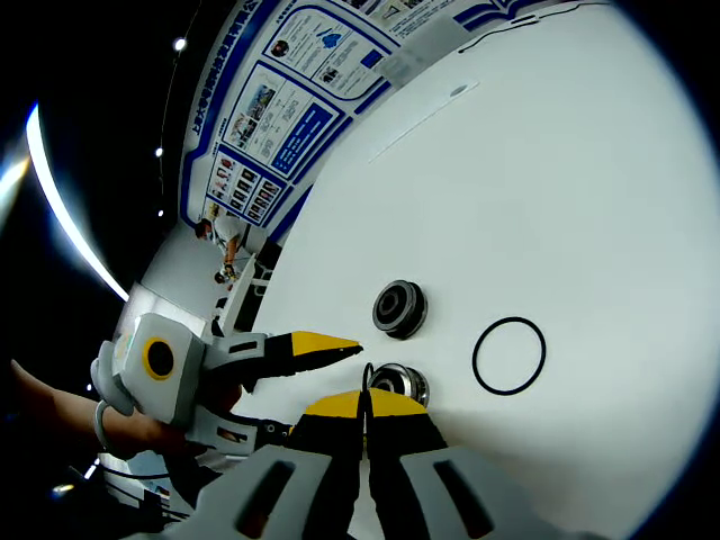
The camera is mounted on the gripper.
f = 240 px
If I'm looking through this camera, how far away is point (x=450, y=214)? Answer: 19.7 cm
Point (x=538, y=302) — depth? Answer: 10.5 cm
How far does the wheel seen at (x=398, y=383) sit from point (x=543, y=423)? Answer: 8.8 cm
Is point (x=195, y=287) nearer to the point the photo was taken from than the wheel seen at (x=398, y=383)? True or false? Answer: False
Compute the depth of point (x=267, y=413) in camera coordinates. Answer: 30.0 cm
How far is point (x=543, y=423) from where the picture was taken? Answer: 7.1 cm
